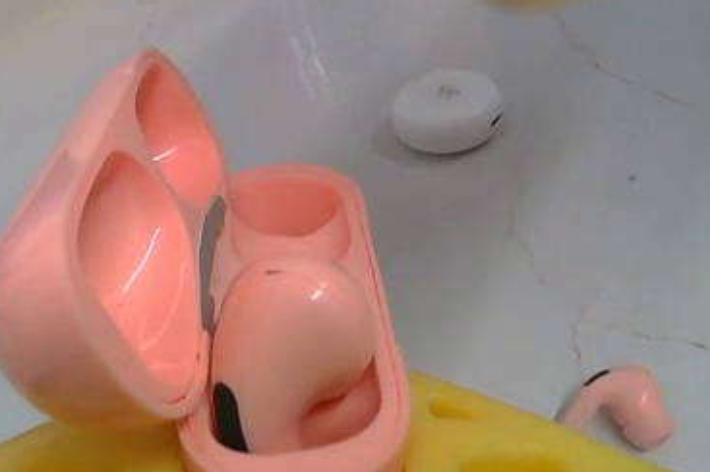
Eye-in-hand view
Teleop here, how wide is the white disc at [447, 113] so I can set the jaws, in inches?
It's about 1.8in across.
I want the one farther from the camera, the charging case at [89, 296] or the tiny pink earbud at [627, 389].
The tiny pink earbud lies farther out.
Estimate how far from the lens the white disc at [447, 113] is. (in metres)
Roughly 0.328m.
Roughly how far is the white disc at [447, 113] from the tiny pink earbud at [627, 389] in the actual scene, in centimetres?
14.8cm or so.
